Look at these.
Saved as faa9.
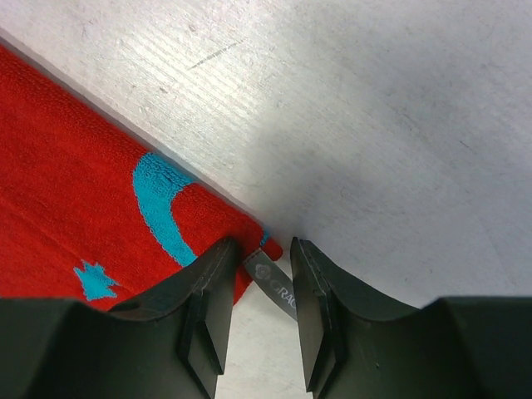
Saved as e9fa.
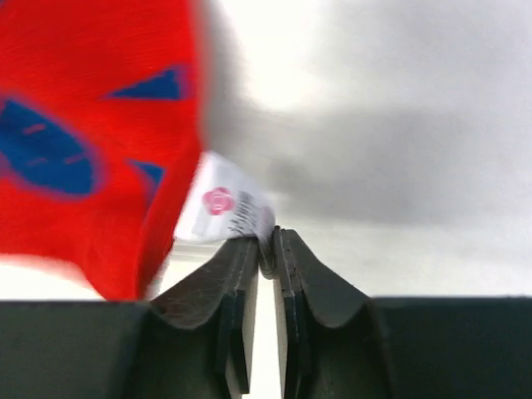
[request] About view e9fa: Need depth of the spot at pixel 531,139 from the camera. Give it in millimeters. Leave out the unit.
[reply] 151
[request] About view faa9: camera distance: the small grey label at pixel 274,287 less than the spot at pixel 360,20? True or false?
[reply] false
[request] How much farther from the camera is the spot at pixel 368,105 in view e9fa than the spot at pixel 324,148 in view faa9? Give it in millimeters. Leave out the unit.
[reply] 27
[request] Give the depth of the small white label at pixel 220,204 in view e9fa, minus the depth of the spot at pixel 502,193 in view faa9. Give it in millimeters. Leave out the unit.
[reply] 28
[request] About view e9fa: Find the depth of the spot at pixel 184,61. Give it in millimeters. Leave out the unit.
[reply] 147
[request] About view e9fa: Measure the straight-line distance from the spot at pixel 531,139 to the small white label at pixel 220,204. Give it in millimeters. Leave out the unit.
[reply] 121
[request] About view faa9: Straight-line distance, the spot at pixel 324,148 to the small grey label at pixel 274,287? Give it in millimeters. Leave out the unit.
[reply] 65
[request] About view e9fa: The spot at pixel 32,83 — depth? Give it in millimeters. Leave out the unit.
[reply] 151
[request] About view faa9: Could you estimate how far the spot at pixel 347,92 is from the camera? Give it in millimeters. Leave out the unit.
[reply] 112
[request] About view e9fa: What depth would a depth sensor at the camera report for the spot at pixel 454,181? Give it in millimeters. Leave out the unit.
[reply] 162
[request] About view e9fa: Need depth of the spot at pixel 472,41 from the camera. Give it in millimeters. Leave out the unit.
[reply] 137
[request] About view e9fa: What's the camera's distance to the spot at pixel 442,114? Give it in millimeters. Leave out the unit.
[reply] 150
